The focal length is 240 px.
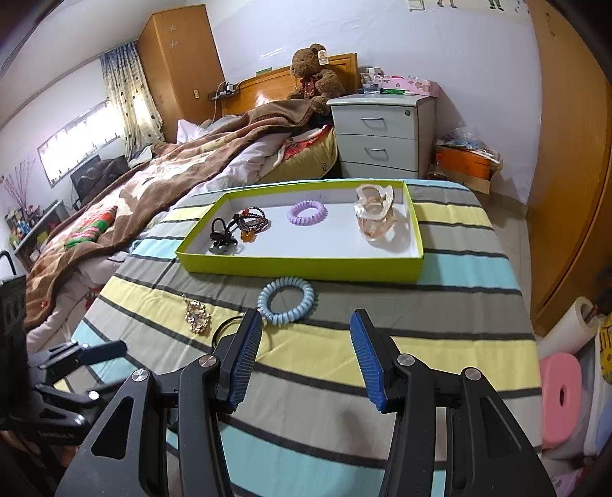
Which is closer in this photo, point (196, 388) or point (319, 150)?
point (196, 388)

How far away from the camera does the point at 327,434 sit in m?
0.127

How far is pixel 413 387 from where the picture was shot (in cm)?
6.1

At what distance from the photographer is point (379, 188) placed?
282 mm

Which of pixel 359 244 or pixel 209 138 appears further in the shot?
pixel 209 138

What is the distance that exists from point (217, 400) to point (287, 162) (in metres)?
0.941

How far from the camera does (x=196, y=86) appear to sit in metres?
1.607

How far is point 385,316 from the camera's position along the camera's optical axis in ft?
0.616

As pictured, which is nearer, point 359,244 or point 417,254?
point 417,254

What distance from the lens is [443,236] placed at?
243 millimetres

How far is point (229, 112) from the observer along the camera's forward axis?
187.5 cm

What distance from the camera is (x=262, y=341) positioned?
0.193m

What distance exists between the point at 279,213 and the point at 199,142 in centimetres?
129.6

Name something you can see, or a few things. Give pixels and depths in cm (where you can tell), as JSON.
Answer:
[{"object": "bed", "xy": [161, 184], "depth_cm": 75.6}, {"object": "lime-green tray", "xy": [306, 268], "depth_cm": 22.1}, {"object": "pale blue spiral hair tie", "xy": [287, 300]}, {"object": "grey nightstand", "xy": [383, 134], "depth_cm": 84.4}, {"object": "purple spiral hair tie", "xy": [307, 212]}, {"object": "worktop", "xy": [478, 356], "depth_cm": 13.6}]

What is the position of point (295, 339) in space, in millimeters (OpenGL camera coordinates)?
(-7, -70, -189)

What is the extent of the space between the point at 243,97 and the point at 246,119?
2.605 ft

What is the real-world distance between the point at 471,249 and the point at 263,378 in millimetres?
249

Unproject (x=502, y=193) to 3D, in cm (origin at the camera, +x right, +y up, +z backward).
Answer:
(114.1, 36.4, -96.1)
